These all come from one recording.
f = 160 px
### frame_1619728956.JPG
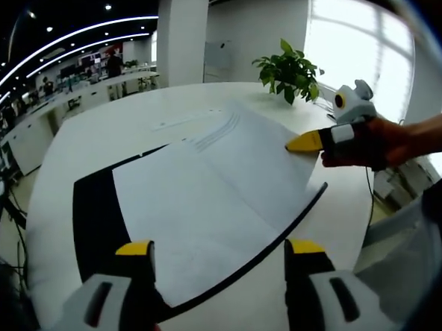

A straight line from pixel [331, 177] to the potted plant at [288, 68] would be 64.5 centimetres long.
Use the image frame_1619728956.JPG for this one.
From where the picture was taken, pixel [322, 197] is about 27.5 centimetres away.
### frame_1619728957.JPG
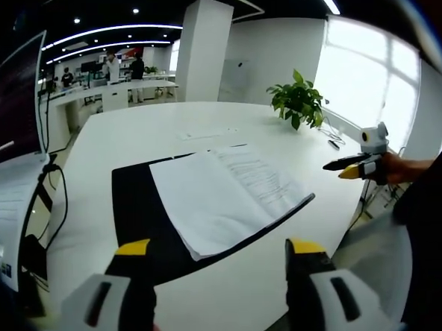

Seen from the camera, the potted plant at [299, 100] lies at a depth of 81.3 centimetres.
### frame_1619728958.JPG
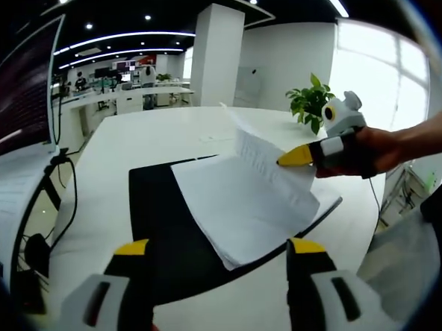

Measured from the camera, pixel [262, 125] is 84.7 centimetres away.
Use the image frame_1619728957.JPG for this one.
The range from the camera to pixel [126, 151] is 44.9 centimetres.
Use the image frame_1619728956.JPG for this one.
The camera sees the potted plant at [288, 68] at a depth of 66.8 centimetres.
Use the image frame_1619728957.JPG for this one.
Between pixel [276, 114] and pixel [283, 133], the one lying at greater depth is pixel [276, 114].
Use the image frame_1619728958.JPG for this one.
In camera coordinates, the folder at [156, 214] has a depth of 25.5 centimetres.
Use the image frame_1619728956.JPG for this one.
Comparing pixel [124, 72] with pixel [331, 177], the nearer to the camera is pixel [331, 177].
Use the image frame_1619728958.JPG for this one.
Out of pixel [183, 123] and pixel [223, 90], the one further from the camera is pixel [223, 90].
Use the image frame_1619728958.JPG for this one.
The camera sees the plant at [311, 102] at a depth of 78.4 centimetres.
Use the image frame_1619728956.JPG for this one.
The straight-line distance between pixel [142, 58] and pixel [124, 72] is 280.8 centimetres.
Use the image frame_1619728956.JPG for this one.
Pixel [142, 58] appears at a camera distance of 515.0 centimetres.
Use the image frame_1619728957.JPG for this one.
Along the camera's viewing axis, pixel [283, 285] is 19.2 centimetres out.
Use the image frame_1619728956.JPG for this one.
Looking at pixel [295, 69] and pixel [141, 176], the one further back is pixel [295, 69].
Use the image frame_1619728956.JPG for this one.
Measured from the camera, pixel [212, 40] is 269.7 centimetres away.
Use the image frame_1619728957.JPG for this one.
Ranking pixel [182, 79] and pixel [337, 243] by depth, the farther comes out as pixel [182, 79].
